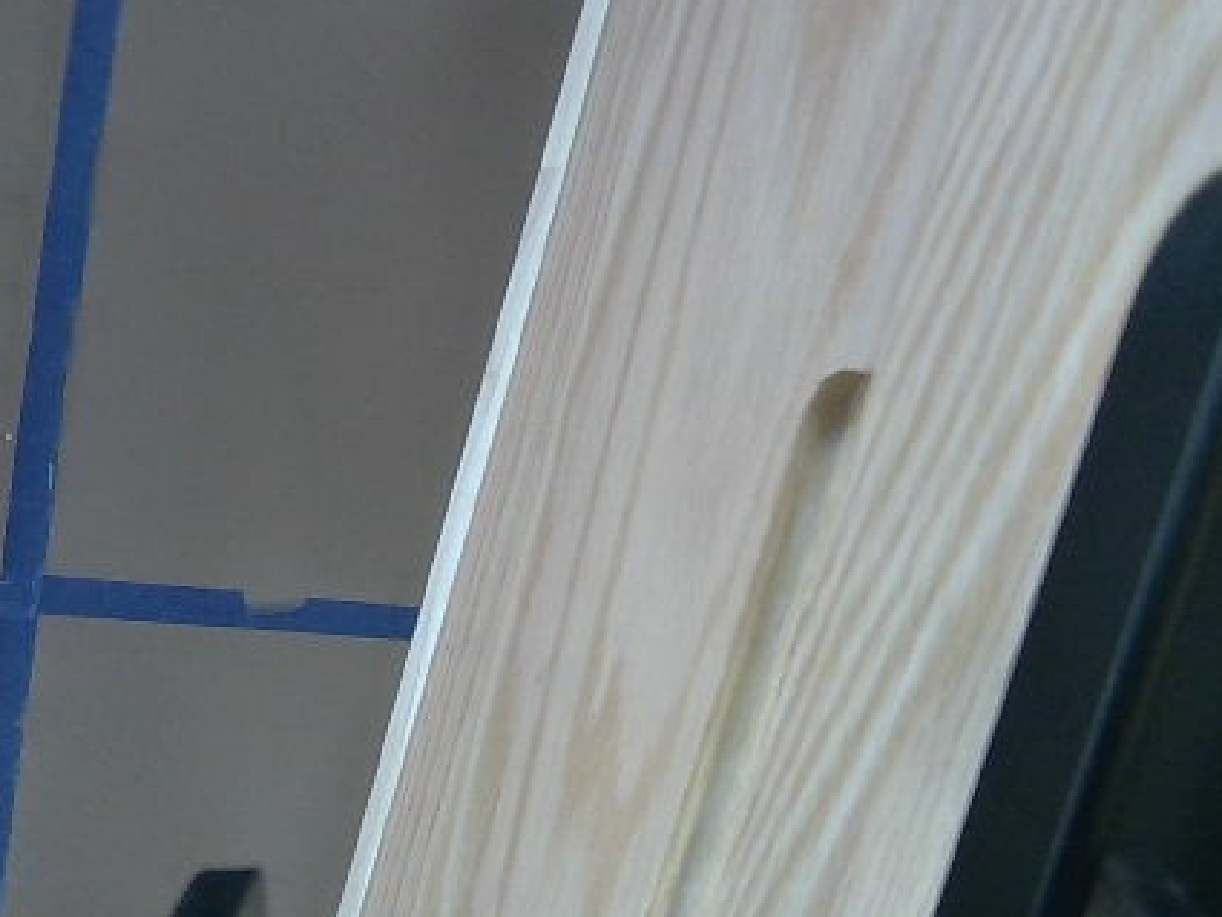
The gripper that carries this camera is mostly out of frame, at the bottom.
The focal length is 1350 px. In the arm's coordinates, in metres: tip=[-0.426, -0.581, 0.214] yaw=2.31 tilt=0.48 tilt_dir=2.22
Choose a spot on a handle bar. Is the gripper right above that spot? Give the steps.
Handle bar: pixel (1125, 751)
Going straight down, the gripper lands at: (251, 548)
Gap right in the image: about 0.030 m
Gap up in the image: about 0.027 m (measured in the arm's xy plane; from this camera angle, the point appears below the landing spot)
Image right, in the arm's axes = (cos(yaw), sin(yaw)) = (cos(2.31), sin(2.31)) = (-0.674, 0.739)
Image up, in the arm's axes = (-sin(yaw), cos(yaw)) = (-0.739, -0.674)
Move = gap right * image right + gap up * image up = 0.030 * (-0.674, 0.739) + 0.027 * (-0.739, -0.674) = (-0.040, 0.004) m
Target = tip + move = (-0.426, -0.581) + (-0.040, 0.004) = (-0.466, -0.577) m
Distance to move = sqrt((-0.040)^2 + 0.004^2) = 0.040 m
Lined up (within 0.02 m)? 0.040 >= 0.02, so no
